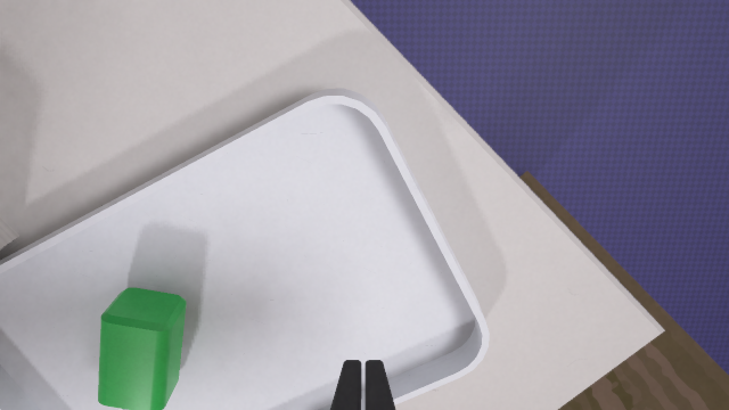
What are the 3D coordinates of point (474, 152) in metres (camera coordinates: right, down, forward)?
(0.042, -0.020, 0.212)

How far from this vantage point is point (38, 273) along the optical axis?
0.226 m

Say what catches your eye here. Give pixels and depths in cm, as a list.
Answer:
- plug (140,349): 20.9 cm
- tray (254,272): 22.6 cm

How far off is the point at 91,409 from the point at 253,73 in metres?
0.170

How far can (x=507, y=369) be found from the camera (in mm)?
247

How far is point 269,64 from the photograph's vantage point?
0.201 meters

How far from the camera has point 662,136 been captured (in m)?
1.057

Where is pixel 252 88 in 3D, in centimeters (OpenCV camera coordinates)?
(-4.1, -4.3, 20.4)

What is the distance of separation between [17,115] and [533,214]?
20.2cm

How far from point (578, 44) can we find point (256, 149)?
3.078ft

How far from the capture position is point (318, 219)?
0.717 ft

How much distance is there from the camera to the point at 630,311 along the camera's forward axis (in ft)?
0.776

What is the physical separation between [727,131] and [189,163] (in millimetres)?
1149

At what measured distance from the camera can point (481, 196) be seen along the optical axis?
0.219 meters

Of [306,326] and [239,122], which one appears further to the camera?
[306,326]

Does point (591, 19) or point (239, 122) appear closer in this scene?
point (239, 122)

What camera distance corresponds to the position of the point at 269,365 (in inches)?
9.53
